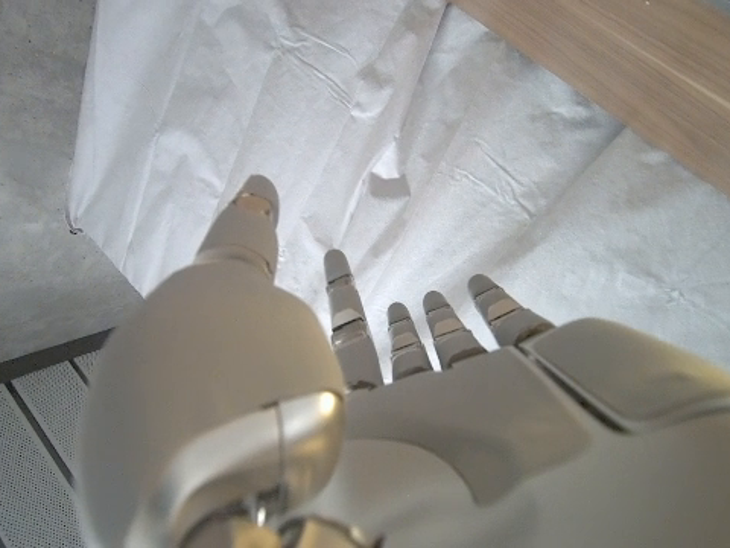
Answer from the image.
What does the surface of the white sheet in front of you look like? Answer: Wrinkled and creased
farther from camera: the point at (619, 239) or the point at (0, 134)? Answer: the point at (0, 134)
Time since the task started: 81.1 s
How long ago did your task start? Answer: 81.1 seconds ago
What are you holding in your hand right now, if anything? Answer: My hand doesn't appear to be holding anything.
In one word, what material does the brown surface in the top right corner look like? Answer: Wood
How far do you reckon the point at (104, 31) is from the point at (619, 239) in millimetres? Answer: approximately 1054mm
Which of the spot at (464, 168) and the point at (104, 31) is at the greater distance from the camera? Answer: the point at (104, 31)
